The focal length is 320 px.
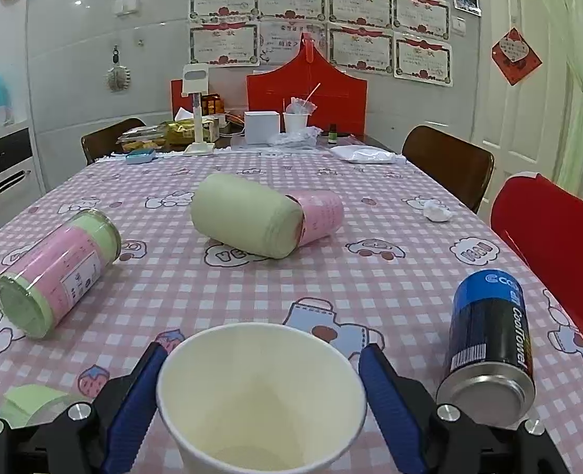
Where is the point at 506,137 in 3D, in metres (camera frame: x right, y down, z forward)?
(1.460, -0.698, 1.774)

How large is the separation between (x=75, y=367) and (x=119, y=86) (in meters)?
1.291

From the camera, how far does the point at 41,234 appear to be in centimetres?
37.6

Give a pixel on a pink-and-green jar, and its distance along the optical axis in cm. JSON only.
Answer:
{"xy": [57, 272], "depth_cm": 21.2}

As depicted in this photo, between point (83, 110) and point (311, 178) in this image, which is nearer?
point (311, 178)

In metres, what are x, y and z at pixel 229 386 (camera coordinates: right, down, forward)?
(-0.024, 0.060, 0.120)

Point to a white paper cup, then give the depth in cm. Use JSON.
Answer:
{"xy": [262, 427], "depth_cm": 12.5}

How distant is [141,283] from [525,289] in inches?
16.63

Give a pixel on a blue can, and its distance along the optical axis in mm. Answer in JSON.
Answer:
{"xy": [493, 343], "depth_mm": 153}

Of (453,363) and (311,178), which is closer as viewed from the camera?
(453,363)

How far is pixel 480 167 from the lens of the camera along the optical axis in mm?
670

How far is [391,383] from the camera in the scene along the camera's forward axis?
0.086 meters

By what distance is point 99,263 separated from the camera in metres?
0.266

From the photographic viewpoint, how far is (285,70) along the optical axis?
0.970 m

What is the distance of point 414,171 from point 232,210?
1.707ft

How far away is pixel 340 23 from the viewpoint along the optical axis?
1063mm

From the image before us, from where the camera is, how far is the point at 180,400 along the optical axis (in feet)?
0.331

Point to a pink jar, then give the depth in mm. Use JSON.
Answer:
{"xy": [321, 215], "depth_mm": 346}

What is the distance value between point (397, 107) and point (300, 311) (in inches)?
47.82

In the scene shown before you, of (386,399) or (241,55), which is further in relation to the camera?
(241,55)

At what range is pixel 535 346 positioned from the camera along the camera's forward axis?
227 mm
